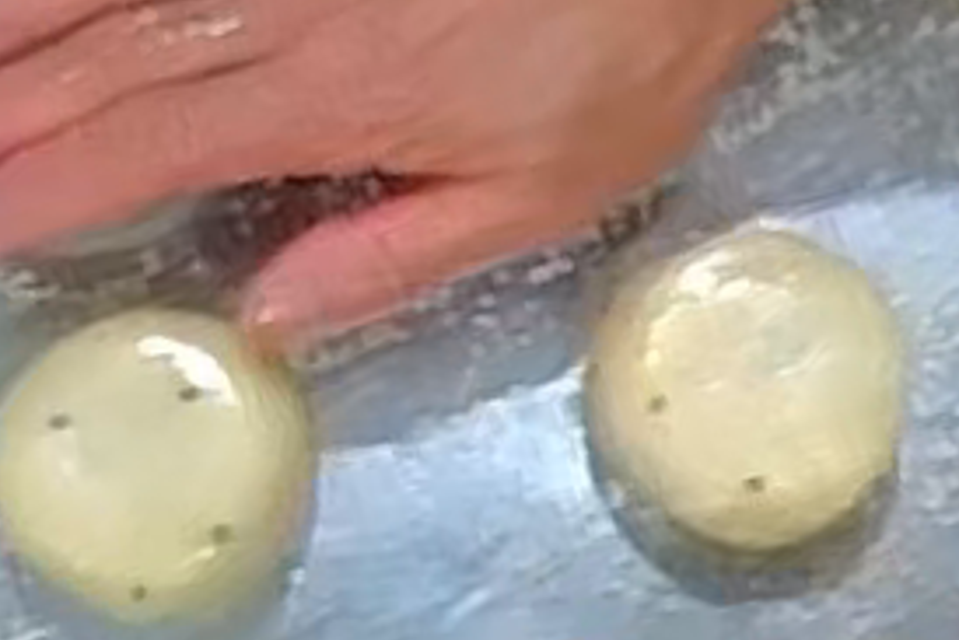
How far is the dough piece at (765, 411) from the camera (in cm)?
38.2
